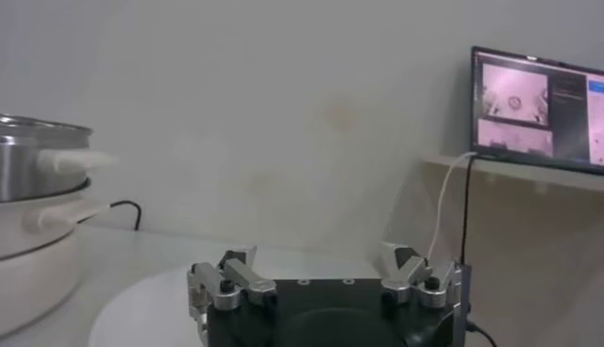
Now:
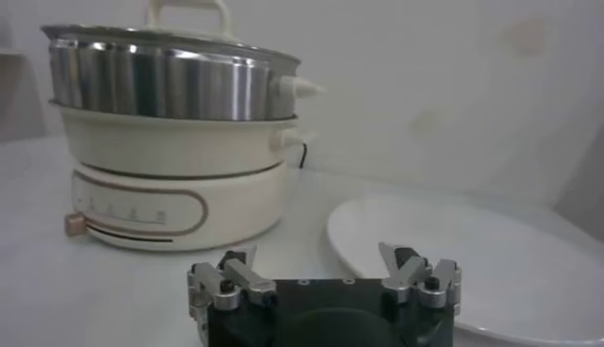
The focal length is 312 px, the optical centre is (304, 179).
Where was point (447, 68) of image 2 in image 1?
[278, 136]
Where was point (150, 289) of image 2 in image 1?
out of view
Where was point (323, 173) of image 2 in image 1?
[157, 236]
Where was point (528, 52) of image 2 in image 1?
[342, 127]
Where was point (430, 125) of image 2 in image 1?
[266, 188]
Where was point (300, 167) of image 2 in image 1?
[135, 228]
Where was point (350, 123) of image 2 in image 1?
[188, 184]
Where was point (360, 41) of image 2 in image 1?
[197, 105]
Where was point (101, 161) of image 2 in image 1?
out of view
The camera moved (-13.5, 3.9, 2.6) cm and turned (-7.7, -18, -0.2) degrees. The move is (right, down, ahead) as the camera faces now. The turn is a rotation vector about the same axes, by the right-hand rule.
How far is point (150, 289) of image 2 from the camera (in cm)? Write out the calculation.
Match in image 1: out of view, so can't triangulate
Depth by eye ≈ 28.2 cm
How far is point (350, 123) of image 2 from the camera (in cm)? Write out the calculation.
Match in image 1: (188, 184)
Lens distortion: small
Without the rotation = (188, 184) rotated by (7.7, 18, 0.2) degrees = (291, 142)
Parallax in x = 291 - 350 = -59 px
Pixels from centre = 291 - 304 = -13 px
Depth = (focal length × move right - pixels from centre × move ahead) / parallax = (312 × (-13.5) - (-13) × 2.6) / (-59) = (-4212 - (-33.8)) / (-59) = -4178.2 / (-59) = 70.8 cm
